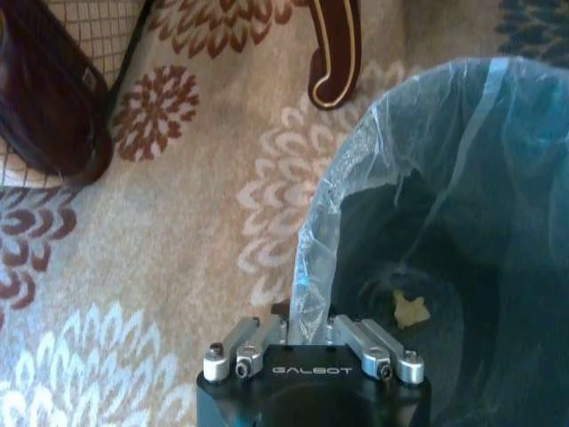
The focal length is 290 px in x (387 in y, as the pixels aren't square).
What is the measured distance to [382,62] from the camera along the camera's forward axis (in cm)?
52.1

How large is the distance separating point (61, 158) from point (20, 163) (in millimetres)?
54

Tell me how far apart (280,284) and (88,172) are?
0.421 m

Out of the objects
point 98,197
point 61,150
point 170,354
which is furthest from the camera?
point 98,197

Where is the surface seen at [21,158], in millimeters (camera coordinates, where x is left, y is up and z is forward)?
(441, 68, 470)

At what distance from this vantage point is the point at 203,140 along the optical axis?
0.552 metres

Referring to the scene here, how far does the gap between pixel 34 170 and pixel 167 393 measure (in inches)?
14.49

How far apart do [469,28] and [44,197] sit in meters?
0.864

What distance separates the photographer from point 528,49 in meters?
0.470

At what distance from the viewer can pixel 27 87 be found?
0.442 metres

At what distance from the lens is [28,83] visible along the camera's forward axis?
17.43 inches

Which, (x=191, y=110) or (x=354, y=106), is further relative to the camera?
(x=191, y=110)

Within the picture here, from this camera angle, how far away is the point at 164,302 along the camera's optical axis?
454mm

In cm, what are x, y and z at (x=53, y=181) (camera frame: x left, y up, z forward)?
(43.2, 4.6, 52.1)

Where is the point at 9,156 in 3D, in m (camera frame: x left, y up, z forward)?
(0.452, 0.070, 0.461)

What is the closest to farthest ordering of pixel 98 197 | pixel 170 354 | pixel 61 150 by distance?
pixel 170 354
pixel 61 150
pixel 98 197

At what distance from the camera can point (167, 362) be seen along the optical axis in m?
0.447

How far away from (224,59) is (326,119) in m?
0.265

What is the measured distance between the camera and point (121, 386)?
449 millimetres

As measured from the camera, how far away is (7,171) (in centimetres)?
47.8

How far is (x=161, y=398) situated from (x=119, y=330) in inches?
4.12

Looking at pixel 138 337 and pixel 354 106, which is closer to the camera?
pixel 138 337
